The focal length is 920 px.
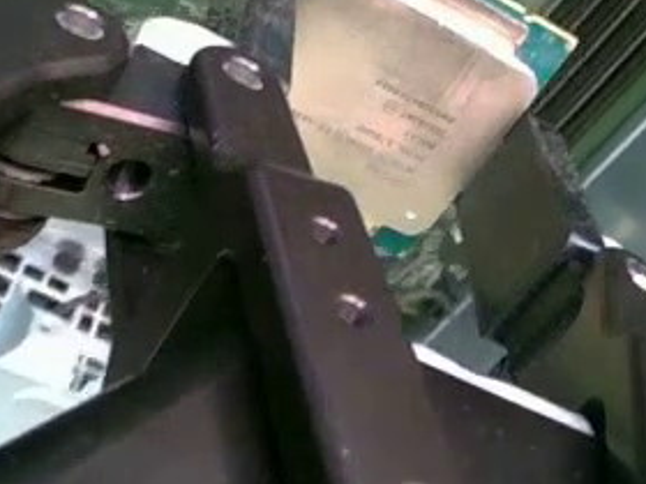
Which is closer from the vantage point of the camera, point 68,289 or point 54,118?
point 54,118

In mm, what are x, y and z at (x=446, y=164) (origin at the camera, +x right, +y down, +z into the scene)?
(21, -13, 155)

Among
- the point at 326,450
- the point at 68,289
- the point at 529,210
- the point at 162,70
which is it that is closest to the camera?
the point at 326,450

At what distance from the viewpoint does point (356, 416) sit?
0.07 meters

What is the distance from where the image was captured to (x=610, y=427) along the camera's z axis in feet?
0.30

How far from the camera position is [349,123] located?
0.490 ft

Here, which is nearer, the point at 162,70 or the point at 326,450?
the point at 326,450

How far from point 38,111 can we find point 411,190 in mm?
77

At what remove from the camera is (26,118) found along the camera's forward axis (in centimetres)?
9.6

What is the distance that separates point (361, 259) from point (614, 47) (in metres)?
0.23

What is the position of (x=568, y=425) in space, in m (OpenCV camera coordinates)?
(0.024, 0.018, 0.093)

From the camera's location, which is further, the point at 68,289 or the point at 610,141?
the point at 68,289

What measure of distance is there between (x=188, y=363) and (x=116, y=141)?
0.03m

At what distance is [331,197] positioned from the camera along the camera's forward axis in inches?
3.58

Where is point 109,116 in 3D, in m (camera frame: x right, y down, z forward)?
(-0.023, -0.014, 0.098)

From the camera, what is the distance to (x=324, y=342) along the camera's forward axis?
0.07 metres

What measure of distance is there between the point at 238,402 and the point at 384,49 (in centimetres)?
8.2

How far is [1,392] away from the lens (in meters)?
0.27

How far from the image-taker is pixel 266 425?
0.07 m

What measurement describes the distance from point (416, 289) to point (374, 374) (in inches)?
10.94

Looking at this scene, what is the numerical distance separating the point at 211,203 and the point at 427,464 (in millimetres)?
38

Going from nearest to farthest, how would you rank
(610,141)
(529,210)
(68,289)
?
(529,210), (610,141), (68,289)

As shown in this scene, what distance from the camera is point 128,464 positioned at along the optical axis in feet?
0.21
